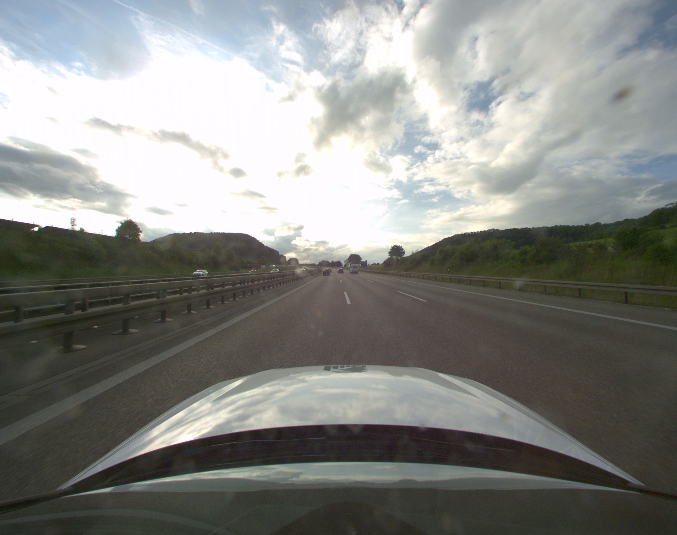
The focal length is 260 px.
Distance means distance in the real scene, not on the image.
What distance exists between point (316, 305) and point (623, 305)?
440 inches

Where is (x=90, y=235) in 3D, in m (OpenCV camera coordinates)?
(-43.65, -5.63, 46.33)

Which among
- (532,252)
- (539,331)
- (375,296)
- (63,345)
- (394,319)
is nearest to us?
(63,345)

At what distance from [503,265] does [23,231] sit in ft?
186

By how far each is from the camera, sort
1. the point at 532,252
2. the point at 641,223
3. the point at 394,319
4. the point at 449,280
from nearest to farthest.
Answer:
1. the point at 394,319
2. the point at 641,223
3. the point at 532,252
4. the point at 449,280

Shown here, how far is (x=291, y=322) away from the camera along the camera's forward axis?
24.6 feet

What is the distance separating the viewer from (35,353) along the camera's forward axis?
4.67m

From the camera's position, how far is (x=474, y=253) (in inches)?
1338

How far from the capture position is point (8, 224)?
33454mm

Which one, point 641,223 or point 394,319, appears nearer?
point 394,319

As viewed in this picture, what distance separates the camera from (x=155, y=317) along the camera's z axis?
803cm

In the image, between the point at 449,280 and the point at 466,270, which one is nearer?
the point at 449,280

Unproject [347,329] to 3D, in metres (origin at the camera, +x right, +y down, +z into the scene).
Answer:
(0.23, 1.50, 6.46)

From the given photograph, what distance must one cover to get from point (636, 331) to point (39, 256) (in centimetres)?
4790

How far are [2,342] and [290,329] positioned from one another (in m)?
4.58

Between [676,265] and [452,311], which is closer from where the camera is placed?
[452,311]

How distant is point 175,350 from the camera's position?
4918mm

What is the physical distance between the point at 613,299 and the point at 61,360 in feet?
57.6

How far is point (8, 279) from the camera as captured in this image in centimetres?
2449

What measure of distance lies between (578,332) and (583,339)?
62 centimetres

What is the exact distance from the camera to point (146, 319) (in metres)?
7.67

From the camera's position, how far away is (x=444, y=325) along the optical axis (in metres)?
6.74

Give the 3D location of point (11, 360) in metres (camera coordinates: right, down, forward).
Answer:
(-5.36, 1.51, 4.35)
